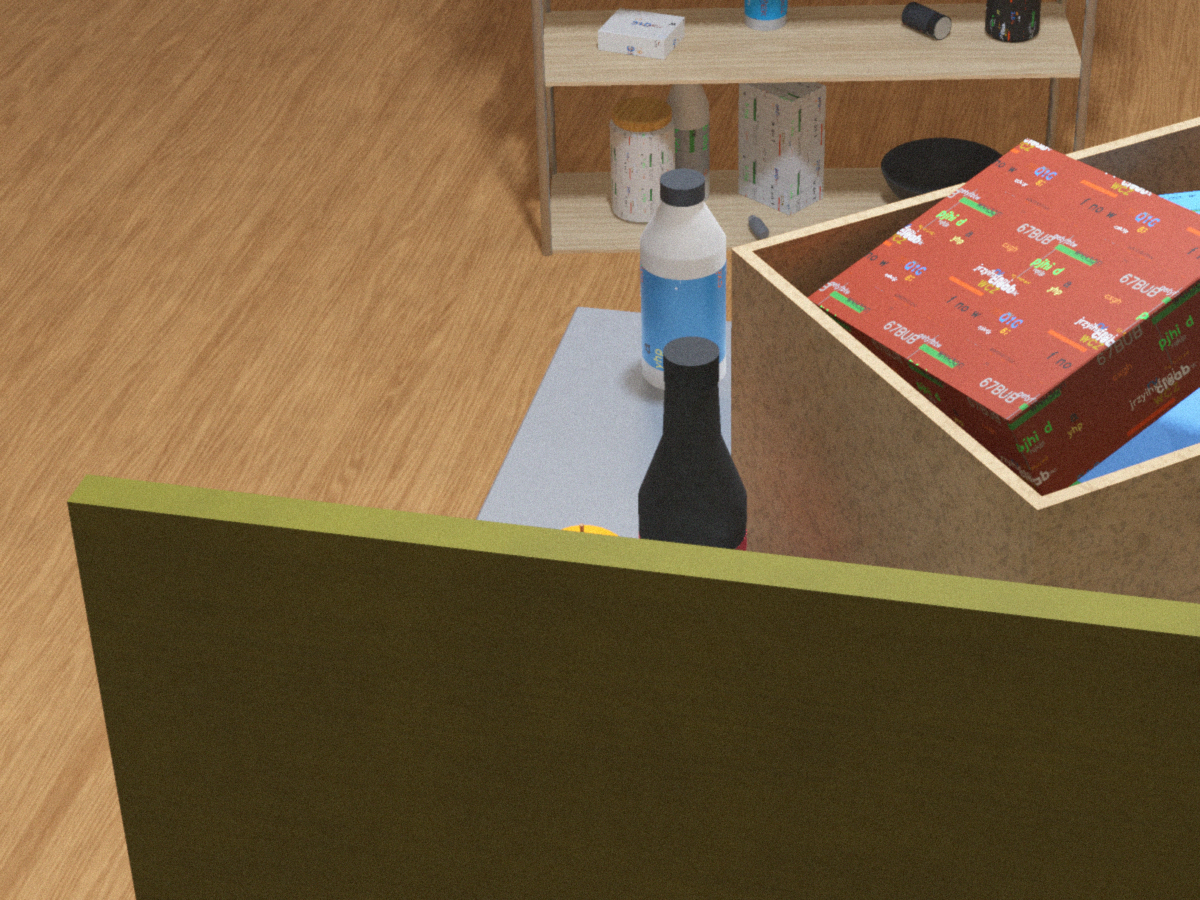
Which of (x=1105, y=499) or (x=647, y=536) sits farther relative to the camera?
(x=647, y=536)

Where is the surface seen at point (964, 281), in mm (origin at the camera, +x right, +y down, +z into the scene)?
(202, -93, 1404)

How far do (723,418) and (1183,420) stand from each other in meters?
0.361

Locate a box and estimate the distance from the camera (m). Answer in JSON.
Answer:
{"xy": [1036, 311], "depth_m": 1.352}

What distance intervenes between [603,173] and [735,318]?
6.883ft

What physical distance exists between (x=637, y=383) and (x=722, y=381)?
0.059 metres

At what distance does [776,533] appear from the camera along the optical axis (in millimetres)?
1509

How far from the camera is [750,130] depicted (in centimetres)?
342.0

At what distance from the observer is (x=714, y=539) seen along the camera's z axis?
54.23 inches

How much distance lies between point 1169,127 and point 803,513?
34.8cm

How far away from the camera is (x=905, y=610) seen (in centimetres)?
95.4

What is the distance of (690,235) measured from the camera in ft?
5.517

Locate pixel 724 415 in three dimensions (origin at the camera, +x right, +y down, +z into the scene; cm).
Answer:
(8.4, -2.3, 171.5)

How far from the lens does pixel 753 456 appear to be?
150.8cm

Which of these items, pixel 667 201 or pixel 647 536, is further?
pixel 667 201

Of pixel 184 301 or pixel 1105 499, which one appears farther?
pixel 184 301

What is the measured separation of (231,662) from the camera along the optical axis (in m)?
1.049

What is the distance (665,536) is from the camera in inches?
54.29
